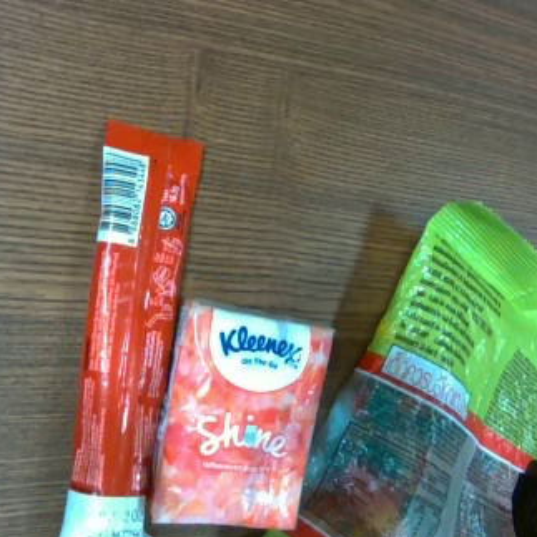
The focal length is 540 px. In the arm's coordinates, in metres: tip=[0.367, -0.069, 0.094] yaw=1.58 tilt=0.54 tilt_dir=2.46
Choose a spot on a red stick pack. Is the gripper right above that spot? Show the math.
Red stick pack: pixel (132, 333)
Going straight down, the gripper lands at: (147, 385)
Offset right in the picture ≈ -0.005 m
Offset up in the picture ≈ 0.018 m
Picture right, in the arm's axes = (cos(yaw), sin(yaw)) = (cos(1.58), sin(1.58)) = (-0.009, 1.000)
Picture up, in the arm's axes = (-sin(yaw), cos(yaw)) = (-1.000, -0.009)
Move = offset right × picture right + offset up × picture up = -0.005 × (-0.009, 1.000) + 0.018 × (-1.000, -0.009) = (-0.018, -0.005) m
Goal = tip + move = (0.367, -0.069) + (-0.018, -0.005) = (0.349, -0.074) m
Distance to move = √((-0.018)² + (-0.005)²) = 0.019 m
Lined up (within 0.02 m)? 0.019 < 0.02, so yes
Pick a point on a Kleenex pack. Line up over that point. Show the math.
Kleenex pack: pixel (246, 416)
Going straight down, the gripper lands at: (147, 385)
Offset right in the picture ≈ 0.031 m
Offset up in the picture ≈ -0.009 m
Picture right, in the arm's axes = (cos(yaw), sin(yaw)) = (cos(1.58), sin(1.58)) = (-0.009, 1.000)
Picture up, in the arm's axes = (-sin(yaw), cos(yaw)) = (-1.000, -0.009)
Move = offset right × picture right + offset up × picture up = 0.031 × (-0.009, 1.000) + (-0.009) × (-1.000, -0.009) = (0.009, 0.031) m
Goal = tip + move = (0.367, -0.069) + (0.009, 0.031) = (0.376, -0.038) m
Distance to move = √(0.009² + 0.031²) = 0.032 m
Lined up already (within 0.02 m)? 0.032 ≥ 0.02, so no
